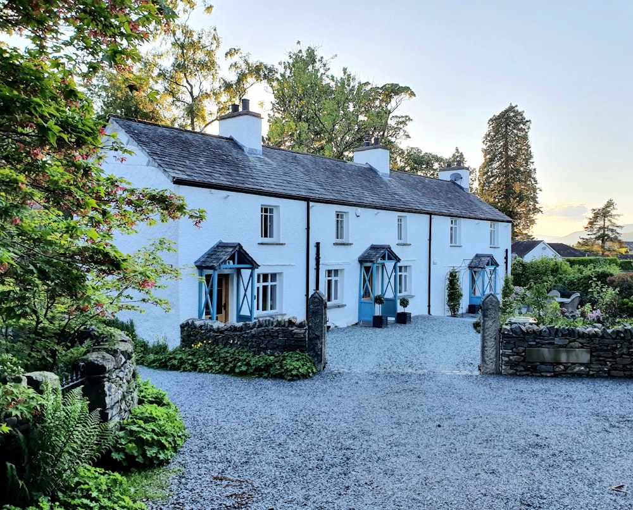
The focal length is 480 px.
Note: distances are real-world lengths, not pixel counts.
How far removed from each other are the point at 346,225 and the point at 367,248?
173 centimetres

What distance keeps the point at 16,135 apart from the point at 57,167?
0.41 m

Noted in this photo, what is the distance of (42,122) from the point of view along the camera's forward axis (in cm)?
366

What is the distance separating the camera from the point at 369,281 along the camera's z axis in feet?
70.9

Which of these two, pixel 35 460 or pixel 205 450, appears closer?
pixel 35 460

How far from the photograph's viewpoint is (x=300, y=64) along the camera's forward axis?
37.7m

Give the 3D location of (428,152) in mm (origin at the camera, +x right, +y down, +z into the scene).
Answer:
(9631, -8867, 41719)

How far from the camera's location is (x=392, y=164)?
1631 inches

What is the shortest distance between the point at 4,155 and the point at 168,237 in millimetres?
10128

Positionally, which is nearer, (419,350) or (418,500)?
(418,500)

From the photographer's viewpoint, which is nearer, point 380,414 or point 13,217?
point 13,217

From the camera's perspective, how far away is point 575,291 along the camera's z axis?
1130 inches

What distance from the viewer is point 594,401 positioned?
9.11 m

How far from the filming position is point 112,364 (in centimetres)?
612

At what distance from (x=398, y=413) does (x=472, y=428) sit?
1.32 metres

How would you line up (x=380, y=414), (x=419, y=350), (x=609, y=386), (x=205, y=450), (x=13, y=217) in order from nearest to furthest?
(x=13, y=217) → (x=205, y=450) → (x=380, y=414) → (x=609, y=386) → (x=419, y=350)

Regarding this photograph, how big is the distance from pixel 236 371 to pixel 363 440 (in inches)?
195

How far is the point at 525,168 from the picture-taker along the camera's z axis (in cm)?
4741

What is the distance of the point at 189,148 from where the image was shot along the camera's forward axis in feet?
54.6

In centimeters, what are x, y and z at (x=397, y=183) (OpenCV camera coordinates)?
(431, -384, 2588)

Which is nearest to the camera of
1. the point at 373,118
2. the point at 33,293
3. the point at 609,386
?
the point at 33,293

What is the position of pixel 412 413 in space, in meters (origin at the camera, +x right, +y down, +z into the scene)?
(1.68, 2.78, 8.50)

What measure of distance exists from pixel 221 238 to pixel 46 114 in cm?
1169
